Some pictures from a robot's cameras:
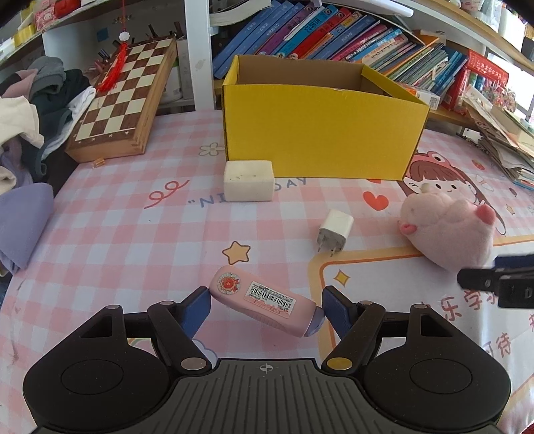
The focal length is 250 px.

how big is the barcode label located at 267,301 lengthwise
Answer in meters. 0.028 m
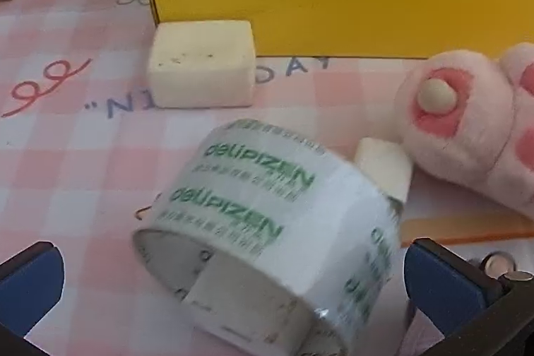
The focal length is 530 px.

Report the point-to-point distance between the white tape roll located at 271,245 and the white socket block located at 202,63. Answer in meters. 0.144 m
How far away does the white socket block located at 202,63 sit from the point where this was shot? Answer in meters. 0.264 m
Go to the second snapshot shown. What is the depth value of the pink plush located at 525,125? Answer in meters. 0.180 m
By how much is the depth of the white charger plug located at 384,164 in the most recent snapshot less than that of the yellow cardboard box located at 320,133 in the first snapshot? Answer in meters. 0.037 m
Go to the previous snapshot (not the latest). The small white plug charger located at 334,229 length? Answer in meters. 0.038 m
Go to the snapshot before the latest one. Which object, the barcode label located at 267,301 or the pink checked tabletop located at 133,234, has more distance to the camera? The pink checked tabletop
